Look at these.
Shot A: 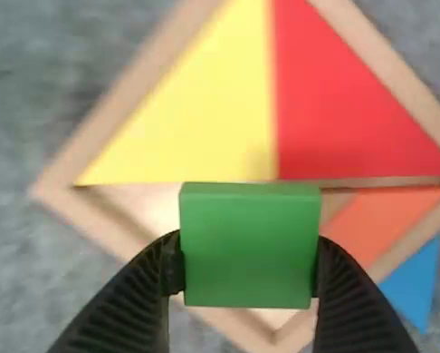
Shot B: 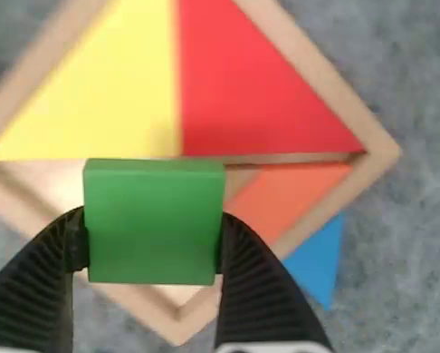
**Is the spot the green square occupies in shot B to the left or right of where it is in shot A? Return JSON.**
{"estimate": "left"}

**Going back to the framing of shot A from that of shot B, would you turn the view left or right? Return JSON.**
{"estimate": "left"}

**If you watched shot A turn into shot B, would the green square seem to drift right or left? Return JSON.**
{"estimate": "left"}

